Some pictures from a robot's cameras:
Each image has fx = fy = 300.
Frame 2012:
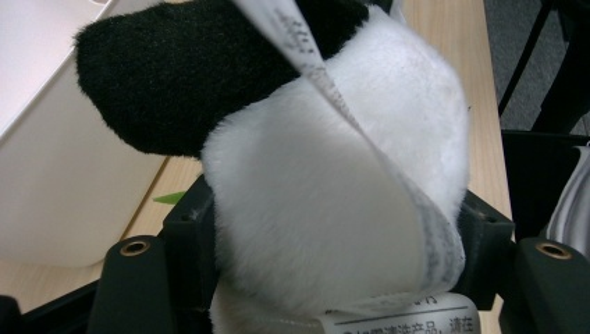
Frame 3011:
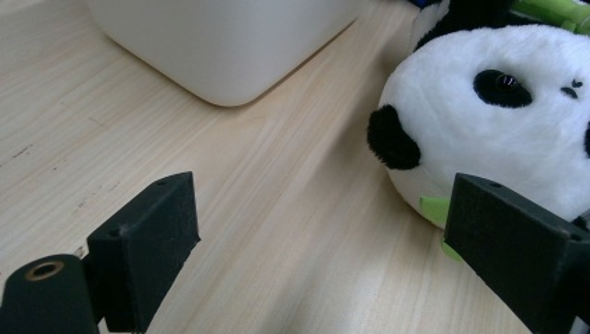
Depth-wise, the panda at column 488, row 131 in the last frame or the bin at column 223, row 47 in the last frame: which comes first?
From the camera's viewpoint, the closer of the panda at column 488, row 131 in the last frame and the bin at column 223, row 47 in the last frame is the panda.

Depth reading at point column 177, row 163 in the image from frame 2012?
The camera sees point column 177, row 163 in the image from frame 2012 at a depth of 32 centimetres.

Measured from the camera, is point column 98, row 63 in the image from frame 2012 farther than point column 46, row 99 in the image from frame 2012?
nope

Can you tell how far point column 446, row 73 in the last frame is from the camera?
The camera's distance to point column 446, row 73 in the last frame comes out to 16 centimetres.

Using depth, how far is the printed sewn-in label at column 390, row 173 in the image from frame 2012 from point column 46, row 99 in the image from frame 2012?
The Euclidean distance from the printed sewn-in label at column 390, row 173 in the image from frame 2012 to point column 46, row 99 in the image from frame 2012 measures 22 centimetres.

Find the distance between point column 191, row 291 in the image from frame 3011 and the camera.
The image puts point column 191, row 291 in the image from frame 3011 at a depth of 17 centimetres.

